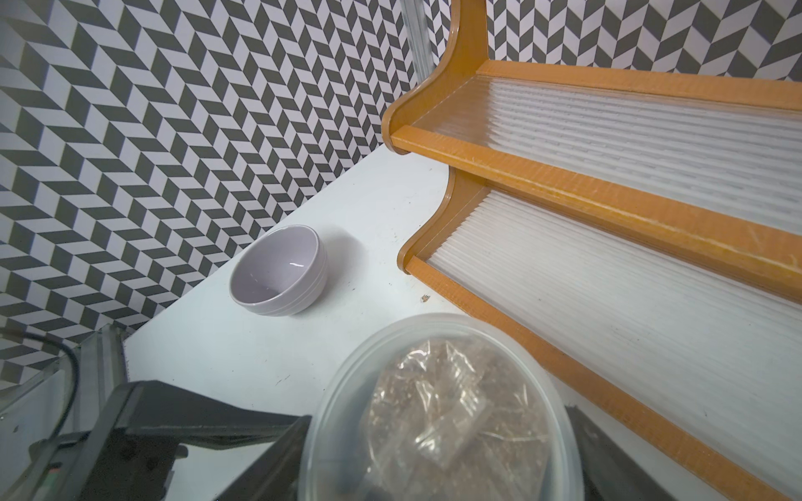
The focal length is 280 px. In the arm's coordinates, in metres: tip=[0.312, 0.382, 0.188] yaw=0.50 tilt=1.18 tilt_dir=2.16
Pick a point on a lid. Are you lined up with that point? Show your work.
Lid: at (343, 381)
Where the gripper would land, going straight down: (471, 476)
Offset right in the picture ≈ -0.027 m
Offset up in the picture ≈ 0.009 m
Picture right, in the arm's axes = (cos(yaw), sin(yaw)) = (cos(0.50), sin(0.50)) = (0.878, 0.479)
Picture up, in the arm's axes = (-sin(yaw), cos(yaw)) = (-0.479, 0.878)
Move = offset right × picture right + offset up × picture up = -0.027 × (0.878, 0.479) + 0.009 × (-0.479, 0.878) = (-0.028, -0.005) m
Target = tip + move = (0.312, 0.382) + (-0.028, -0.005) = (0.284, 0.377) m
Length of the move = √((-0.028)² + (-0.005)²) = 0.028 m
Lined up (within 0.02 m)? 0.028 ≥ 0.02, so no
